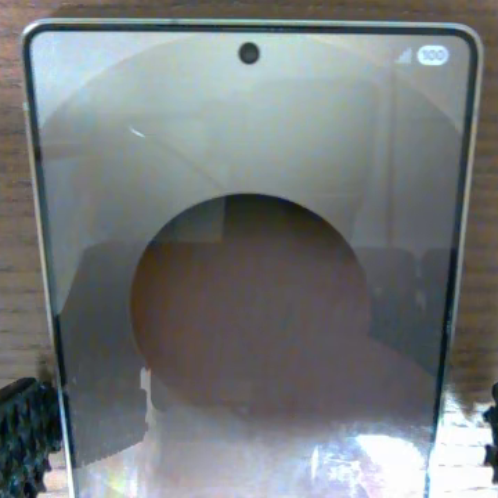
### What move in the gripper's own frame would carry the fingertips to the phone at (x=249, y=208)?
left by 0.5 centimeters, up by 4.3 centimeters, forward by 0.5 centimeters

